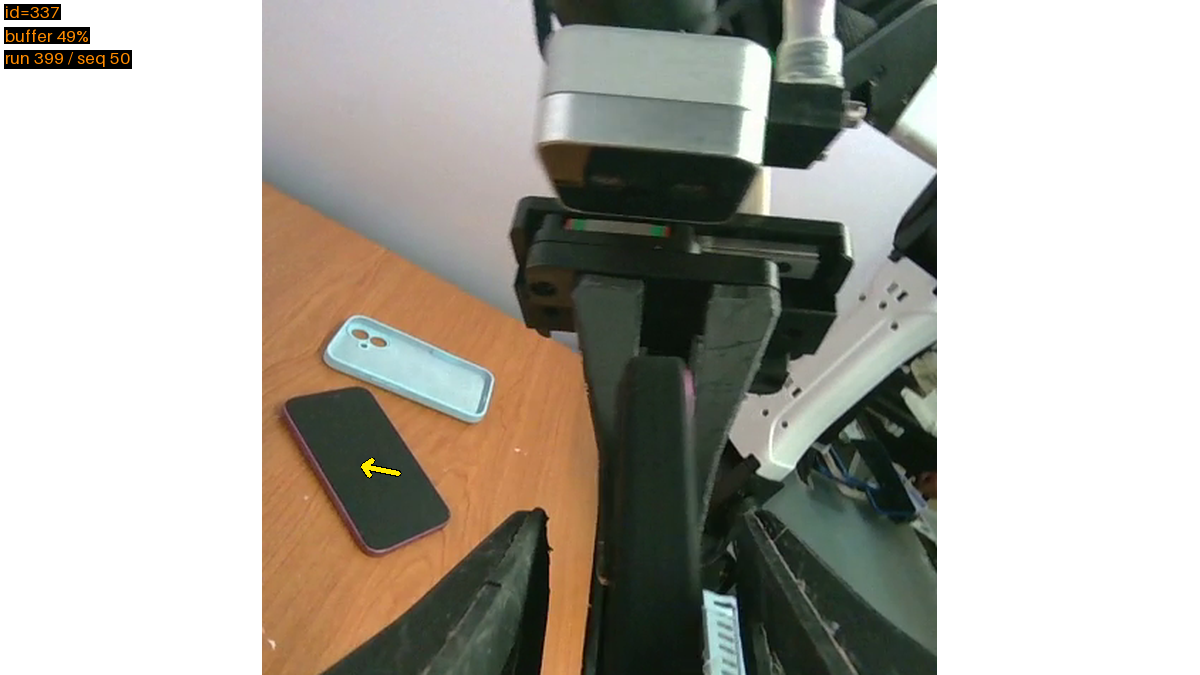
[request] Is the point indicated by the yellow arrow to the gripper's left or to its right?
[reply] Left.
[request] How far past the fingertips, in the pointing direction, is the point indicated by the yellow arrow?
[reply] 10.4 inches.
